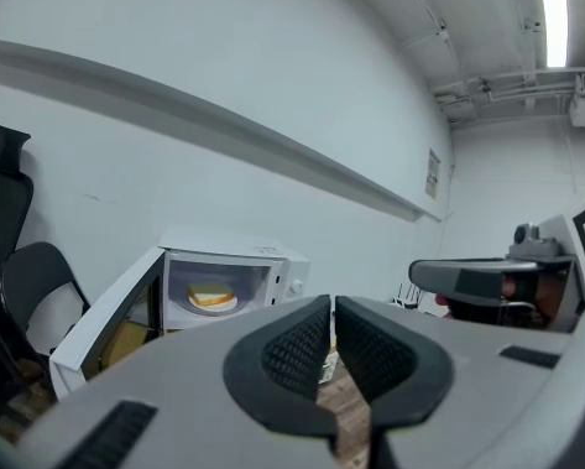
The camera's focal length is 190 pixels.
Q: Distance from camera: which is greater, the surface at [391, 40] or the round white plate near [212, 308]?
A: surface at [391, 40]
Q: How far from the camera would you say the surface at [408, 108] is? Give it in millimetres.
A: 1371
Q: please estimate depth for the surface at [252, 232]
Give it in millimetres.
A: 1043
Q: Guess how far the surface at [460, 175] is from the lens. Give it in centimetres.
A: 206.6
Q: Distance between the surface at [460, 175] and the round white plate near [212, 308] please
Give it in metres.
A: 3.392
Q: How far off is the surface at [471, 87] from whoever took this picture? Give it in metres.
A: 1.193
